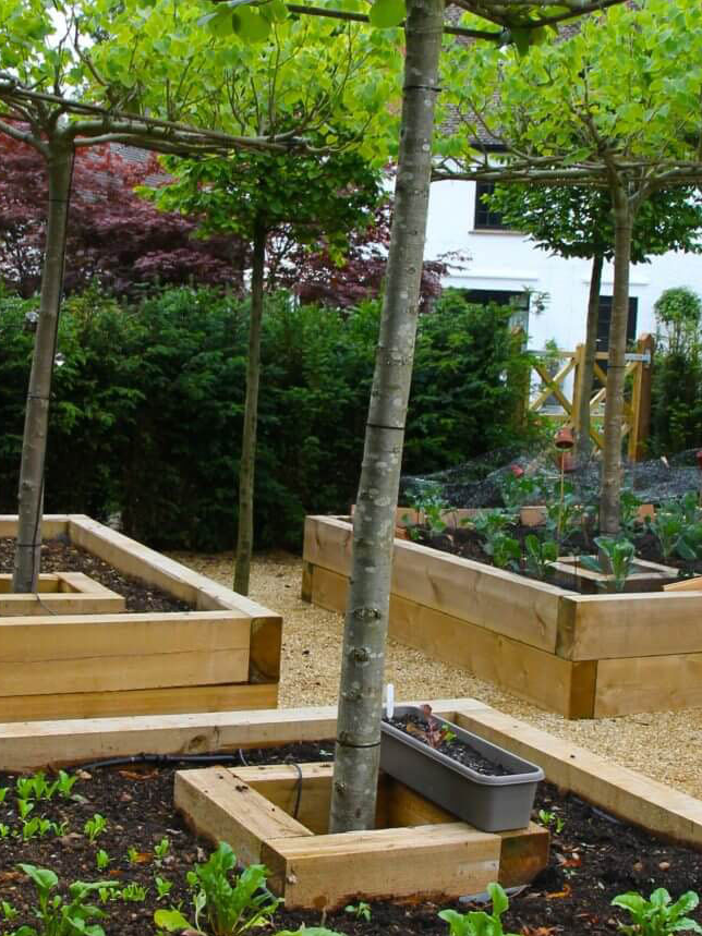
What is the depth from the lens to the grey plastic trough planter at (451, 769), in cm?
269.1
